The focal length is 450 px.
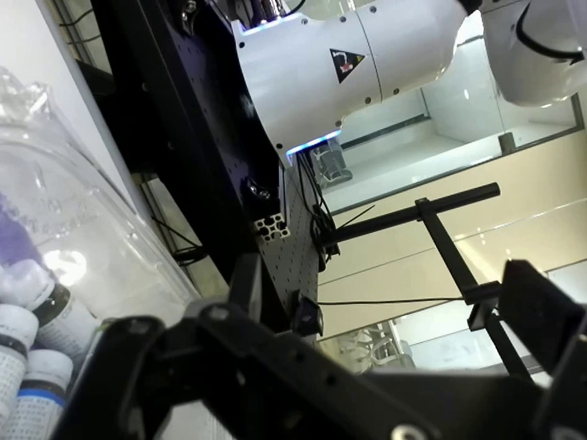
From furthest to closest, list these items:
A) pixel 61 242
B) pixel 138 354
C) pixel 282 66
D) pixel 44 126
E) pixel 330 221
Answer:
pixel 330 221
pixel 282 66
pixel 44 126
pixel 61 242
pixel 138 354

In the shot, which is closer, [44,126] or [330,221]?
[44,126]

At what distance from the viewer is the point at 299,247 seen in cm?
67.6

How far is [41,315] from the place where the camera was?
0.636ft

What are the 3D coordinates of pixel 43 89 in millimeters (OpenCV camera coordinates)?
(-153, -80, 278)

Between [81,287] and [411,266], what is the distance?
380.7cm

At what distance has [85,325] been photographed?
210mm

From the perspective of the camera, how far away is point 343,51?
1.672 feet

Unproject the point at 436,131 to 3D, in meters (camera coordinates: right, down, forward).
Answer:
(1.585, -0.984, 4.944)

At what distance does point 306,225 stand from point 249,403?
742 millimetres

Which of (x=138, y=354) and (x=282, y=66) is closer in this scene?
(x=138, y=354)

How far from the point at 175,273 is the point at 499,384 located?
0.307 meters

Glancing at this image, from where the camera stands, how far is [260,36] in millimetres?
523

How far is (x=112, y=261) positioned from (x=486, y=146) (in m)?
4.129

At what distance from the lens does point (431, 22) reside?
0.507 m

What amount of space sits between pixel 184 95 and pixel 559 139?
3.937 m

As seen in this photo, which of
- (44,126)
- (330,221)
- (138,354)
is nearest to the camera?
(138,354)

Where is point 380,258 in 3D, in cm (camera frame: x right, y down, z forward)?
(75.3, 33.6, 386.5)

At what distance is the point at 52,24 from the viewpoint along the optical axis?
0.314 metres

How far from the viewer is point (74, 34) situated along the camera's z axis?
0.379 metres

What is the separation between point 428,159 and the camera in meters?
4.067

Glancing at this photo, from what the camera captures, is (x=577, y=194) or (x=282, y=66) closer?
(x=282, y=66)

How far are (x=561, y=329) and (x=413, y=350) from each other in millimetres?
4824
